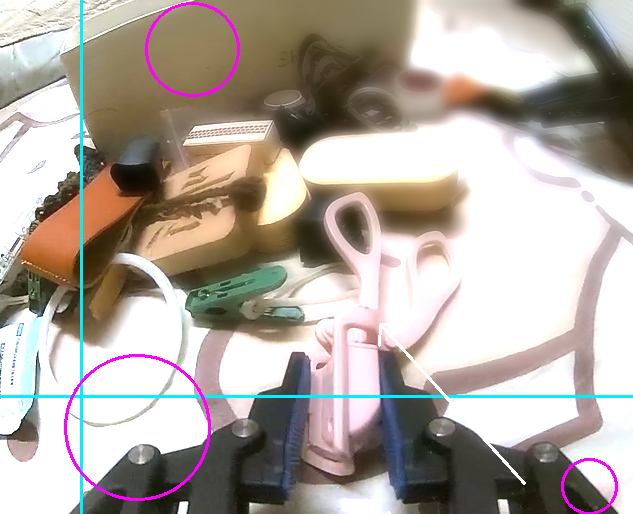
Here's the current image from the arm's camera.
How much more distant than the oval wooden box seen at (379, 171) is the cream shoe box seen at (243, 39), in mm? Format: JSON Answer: {"estimate_mm": 36}
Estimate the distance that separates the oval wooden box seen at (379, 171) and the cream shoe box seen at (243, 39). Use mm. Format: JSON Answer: {"estimate_mm": 143}
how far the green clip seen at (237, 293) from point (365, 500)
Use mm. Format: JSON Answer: {"estimate_mm": 92}
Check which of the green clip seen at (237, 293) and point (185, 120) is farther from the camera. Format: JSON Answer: {"estimate": "point (185, 120)"}
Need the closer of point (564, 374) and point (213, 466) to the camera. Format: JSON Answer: {"estimate": "point (213, 466)"}
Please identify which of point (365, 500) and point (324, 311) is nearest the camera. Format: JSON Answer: {"estimate": "point (365, 500)"}
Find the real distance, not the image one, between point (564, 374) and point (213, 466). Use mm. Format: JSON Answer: {"estimate_mm": 142}
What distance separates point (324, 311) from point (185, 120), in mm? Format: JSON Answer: {"estimate_mm": 156}
